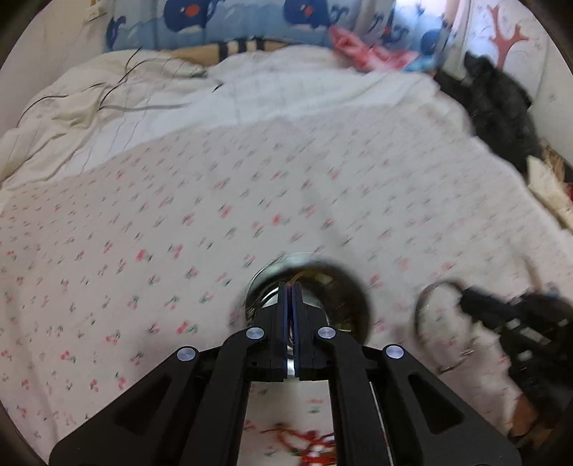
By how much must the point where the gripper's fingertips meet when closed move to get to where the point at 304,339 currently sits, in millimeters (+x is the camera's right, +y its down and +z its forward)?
(8, 6, -52)

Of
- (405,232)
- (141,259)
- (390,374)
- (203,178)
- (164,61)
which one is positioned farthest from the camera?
(164,61)

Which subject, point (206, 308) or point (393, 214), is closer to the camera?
point (206, 308)

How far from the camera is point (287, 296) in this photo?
0.359 ft

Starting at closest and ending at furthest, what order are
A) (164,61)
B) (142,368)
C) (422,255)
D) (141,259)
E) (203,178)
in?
1. (142,368)
2. (141,259)
3. (422,255)
4. (203,178)
5. (164,61)

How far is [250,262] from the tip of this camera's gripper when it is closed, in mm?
96

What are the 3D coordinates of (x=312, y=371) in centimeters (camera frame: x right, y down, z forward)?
(1.0, 4.7, 6.4)

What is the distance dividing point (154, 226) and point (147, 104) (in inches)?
16.25

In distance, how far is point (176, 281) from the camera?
192mm

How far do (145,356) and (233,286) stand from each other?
11.0 cm

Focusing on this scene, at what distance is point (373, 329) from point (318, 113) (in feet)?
1.392

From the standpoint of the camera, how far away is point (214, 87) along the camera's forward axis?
0.458m

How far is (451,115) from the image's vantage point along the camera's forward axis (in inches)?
19.83

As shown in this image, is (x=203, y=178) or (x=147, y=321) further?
(x=203, y=178)

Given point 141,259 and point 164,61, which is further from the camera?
point 164,61

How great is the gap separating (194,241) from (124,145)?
0.306 metres

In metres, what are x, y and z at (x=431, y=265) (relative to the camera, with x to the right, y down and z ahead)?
(0.171, 0.037, 0.214)

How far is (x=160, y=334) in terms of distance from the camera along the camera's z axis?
158 millimetres

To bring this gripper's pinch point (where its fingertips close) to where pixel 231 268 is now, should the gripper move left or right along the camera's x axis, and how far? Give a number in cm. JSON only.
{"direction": "left", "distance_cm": 5.3}

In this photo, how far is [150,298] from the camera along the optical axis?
0.175 meters

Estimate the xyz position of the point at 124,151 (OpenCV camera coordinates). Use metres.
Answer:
(-0.303, -0.155, 0.314)

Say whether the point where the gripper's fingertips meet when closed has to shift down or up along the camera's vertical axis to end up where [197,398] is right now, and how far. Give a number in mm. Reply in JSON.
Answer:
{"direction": "down", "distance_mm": 19}

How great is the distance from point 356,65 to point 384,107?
336mm

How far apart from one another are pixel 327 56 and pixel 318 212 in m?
0.767

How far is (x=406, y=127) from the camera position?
0.407m

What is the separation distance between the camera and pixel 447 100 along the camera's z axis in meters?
0.557

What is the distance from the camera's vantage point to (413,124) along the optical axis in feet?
1.388
